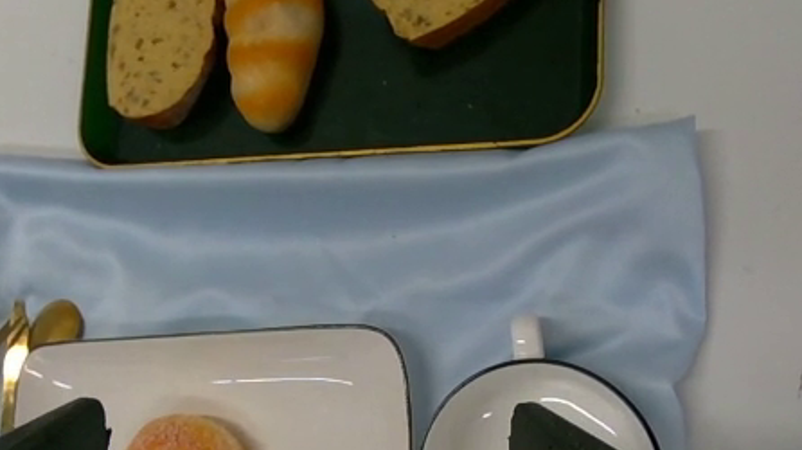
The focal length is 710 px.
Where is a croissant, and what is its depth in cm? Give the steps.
Position in the image: (272, 17)
Edges: (223, 23), (322, 23)
Span in pixels = 322 − 223 = 99 px
Real span ≈ 5.8 cm
Distance = focal length × real span ÷ span in pixels = 710 × 5.8 ÷ 99 = 41.6 cm
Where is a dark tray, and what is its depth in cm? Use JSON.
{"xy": [353, 107], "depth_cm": 40.4}
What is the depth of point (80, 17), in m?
0.48
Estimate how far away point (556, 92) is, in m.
0.36
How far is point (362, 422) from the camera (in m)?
0.37
